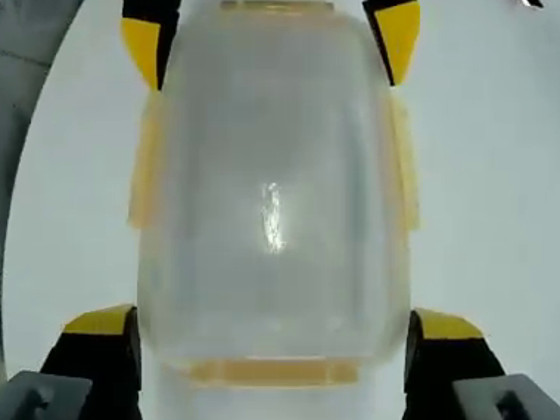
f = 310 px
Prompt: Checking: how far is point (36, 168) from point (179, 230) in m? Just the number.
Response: 0.148

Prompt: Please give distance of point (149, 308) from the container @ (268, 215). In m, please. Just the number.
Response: 0.080

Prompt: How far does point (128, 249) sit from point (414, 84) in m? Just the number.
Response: 0.237

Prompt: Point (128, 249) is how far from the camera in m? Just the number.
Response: 0.180

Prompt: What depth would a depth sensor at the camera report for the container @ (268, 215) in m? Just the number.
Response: 0.158

